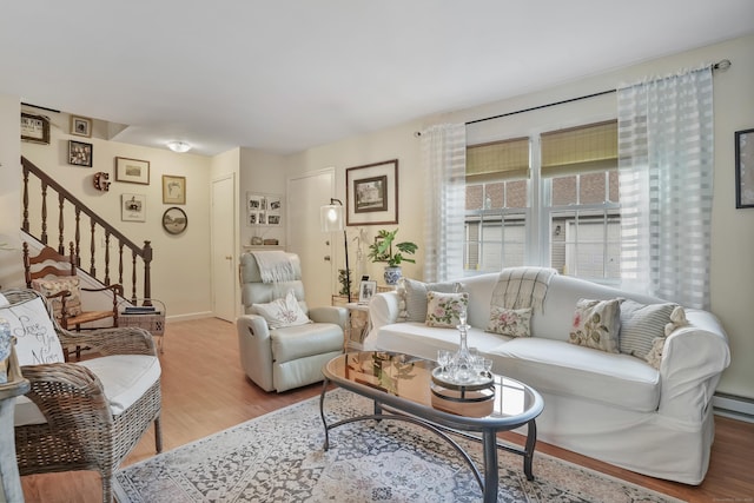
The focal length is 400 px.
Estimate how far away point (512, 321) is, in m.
2.896
